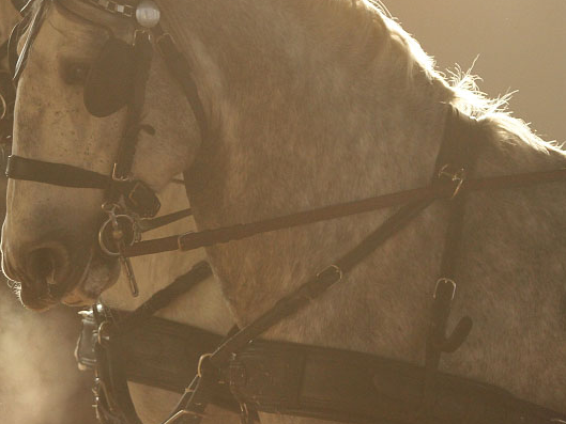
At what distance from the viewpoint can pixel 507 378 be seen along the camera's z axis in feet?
10.4

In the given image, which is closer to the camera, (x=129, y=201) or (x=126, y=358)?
(x=129, y=201)

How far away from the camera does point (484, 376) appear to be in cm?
315

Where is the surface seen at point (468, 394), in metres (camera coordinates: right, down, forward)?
(0.30, 0.30, 3.08)

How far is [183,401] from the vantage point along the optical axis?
347cm

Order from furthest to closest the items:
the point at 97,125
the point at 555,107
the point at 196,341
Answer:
the point at 555,107
the point at 196,341
the point at 97,125

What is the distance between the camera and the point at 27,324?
9.81 meters

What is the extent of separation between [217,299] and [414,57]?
1.09 metres

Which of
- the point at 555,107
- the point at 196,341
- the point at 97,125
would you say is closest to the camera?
the point at 97,125

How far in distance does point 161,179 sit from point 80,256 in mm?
184

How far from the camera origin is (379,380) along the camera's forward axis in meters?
3.11

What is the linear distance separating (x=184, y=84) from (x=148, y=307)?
1.47 metres

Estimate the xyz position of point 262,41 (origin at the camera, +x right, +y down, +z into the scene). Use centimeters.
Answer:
(-3, -29, 325)

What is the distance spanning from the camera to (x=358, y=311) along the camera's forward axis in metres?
3.21

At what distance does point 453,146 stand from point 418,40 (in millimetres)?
8699

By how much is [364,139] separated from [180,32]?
0.39m

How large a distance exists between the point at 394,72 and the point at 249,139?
324mm

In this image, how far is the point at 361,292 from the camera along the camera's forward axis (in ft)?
10.5

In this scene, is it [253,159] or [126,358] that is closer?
[253,159]

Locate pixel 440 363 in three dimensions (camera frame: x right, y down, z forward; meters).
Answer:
(0.26, 0.25, 3.14)

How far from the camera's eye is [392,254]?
3237 millimetres

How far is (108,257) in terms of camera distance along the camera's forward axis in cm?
317
